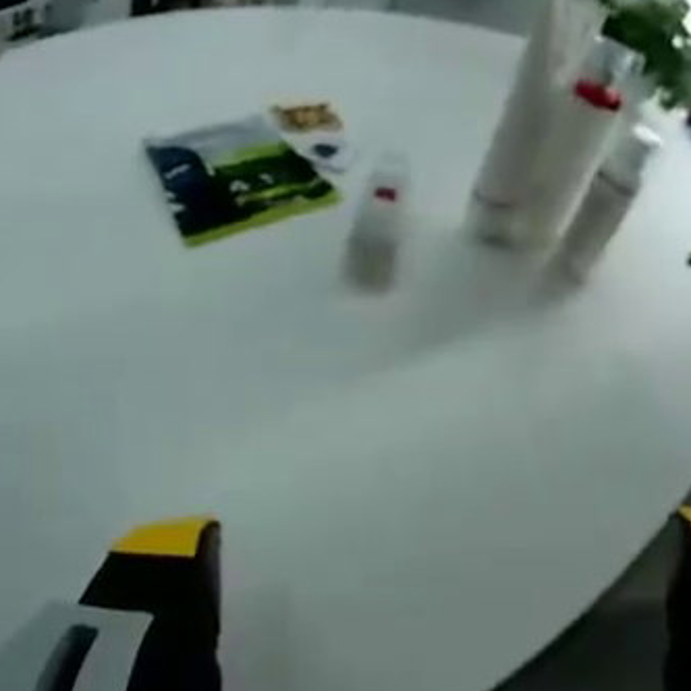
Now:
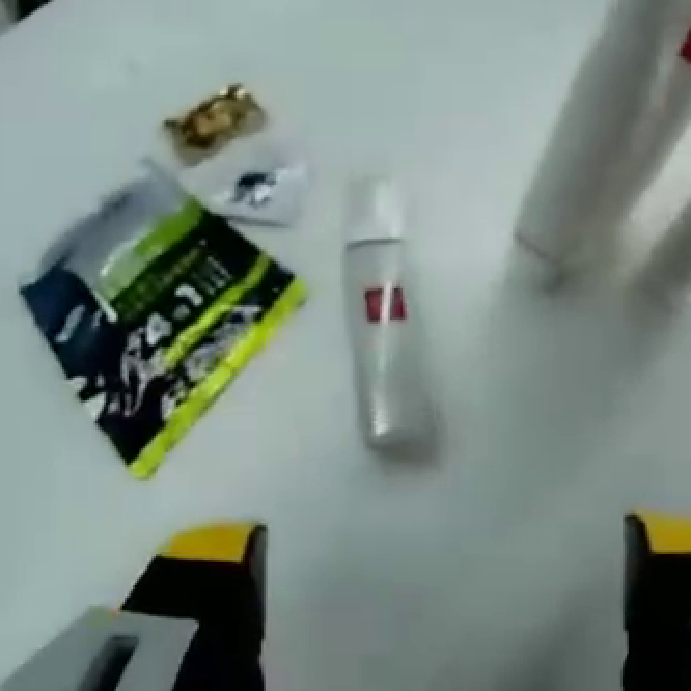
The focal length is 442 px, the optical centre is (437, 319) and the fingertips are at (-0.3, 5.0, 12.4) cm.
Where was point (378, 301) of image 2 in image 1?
[382, 194]
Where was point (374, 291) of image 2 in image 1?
[378, 193]
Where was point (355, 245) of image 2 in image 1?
[378, 173]
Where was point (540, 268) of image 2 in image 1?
[484, 213]
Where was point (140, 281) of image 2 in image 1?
[235, 165]
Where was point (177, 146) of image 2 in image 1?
[279, 119]
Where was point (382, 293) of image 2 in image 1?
[385, 192]
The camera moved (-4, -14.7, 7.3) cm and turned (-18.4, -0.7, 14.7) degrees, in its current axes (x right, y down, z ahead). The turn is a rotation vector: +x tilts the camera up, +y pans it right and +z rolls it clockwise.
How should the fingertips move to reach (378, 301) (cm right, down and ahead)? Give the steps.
In image 1: (382, 194)
Lens distortion: small
Without the rotation = (382, 194) rotated by (18.4, 0.7, -14.7) degrees = (325, 43)
Shift in y = 43 − 301 = -258 px
Pixels from centre = 43 − 319 = -276 px
Depth = (focal length × move down − pixels from centre × move ahead) ÷ shift = (442 × (-14.7) − (-276) × 7.3) ÷ (-258) = (-6497.4 − (-2014.8)) ÷ (-258) = -4482.6 ÷ (-258) = 17.4 cm
Right of the camera = (x − centre x) × depth ÷ focal length = (378 − 437) × 17.4 ÷ 442 = -2.3 cm
Down from the camera = (y − centre y) × depth ÷ focal length = (301 − 319) × 17.4 ÷ 442 = -0.7 cm
Offset = (right, down, depth) − fingertips = (-2.3, -0.7, 17.4) − (-0.3, 5.0, 12.4) = (-2.0, -5.7, 5.0) cm
Between the fingers? no
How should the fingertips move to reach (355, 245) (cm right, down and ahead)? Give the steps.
In image 1: (378, 173)
Lens distortion: small
Without the rotation = (378, 173) rotated by (18.4, 0.7, -14.7) degrees = (312, 17)
Shift in y = 17 − 245 = -228 px
Pixels from centre = 17 − 319 = -302 px
Depth = (focal length × move down − pixels from centre × move ahead) ÷ shift = (442 × (-14.7) − (-302) × 7.3) ÷ (-228) = (-6497.4 − (-2204.6)) ÷ (-228) = -4292.8 ÷ (-228) = 18.8 cm
Right of the camera = (x − centre x) × depth ÷ focal length = (355 − 437) × 18.8 ÷ 442 = -3.5 cm
Down from the camera = (y − centre y) × depth ÷ focal length = (245 − 319) × 18.8 ÷ 442 = -3.1 cm
Offset = (right, down, depth) − fingertips = (-3.5, -3.1, 18.8) − (-0.3, 5.0, 12.4) = (-3.2, -8.1, 6.4) cm
Between the fingers? no
